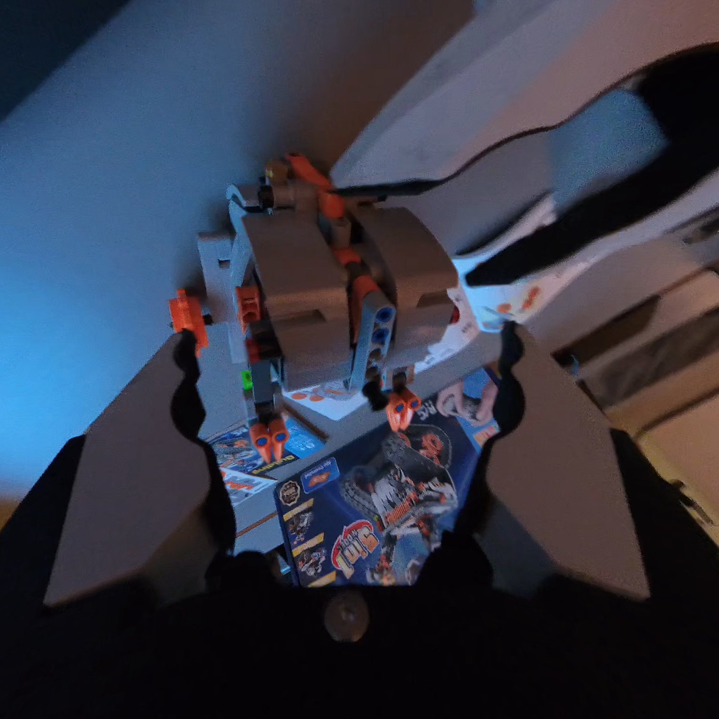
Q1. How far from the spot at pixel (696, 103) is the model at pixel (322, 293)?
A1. Approx. 11.6 centimetres.

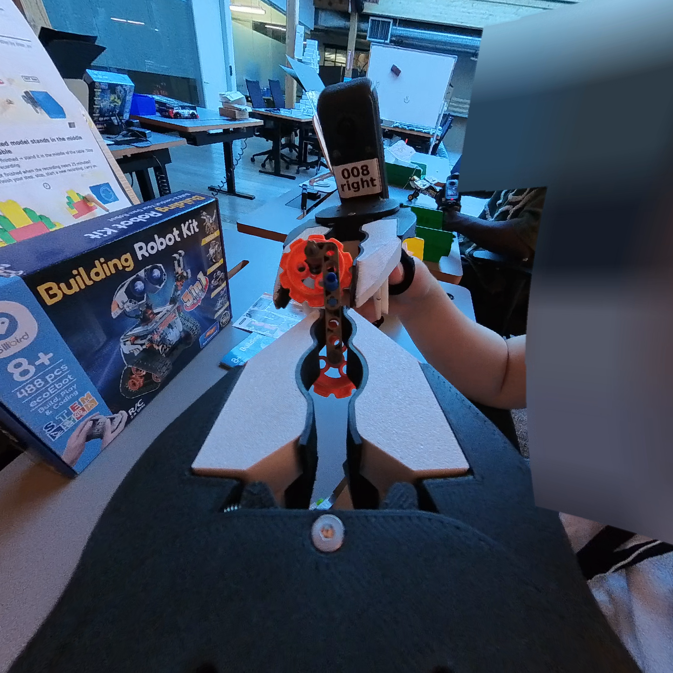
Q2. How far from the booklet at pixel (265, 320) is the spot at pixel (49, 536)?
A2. Approx. 39.2 centimetres.

